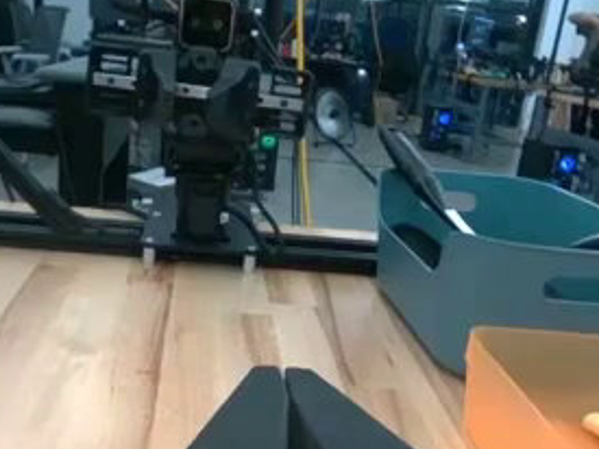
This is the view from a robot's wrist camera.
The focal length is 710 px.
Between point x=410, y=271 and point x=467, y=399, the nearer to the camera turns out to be point x=467, y=399.
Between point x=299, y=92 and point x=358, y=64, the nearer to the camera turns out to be point x=299, y=92.
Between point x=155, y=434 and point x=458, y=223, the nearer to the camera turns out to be point x=155, y=434.
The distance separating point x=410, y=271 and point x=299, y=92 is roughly 17.9 centimeters.
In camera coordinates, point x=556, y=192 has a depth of 73.8 centimeters.
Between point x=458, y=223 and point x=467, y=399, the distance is 21.7 centimeters.
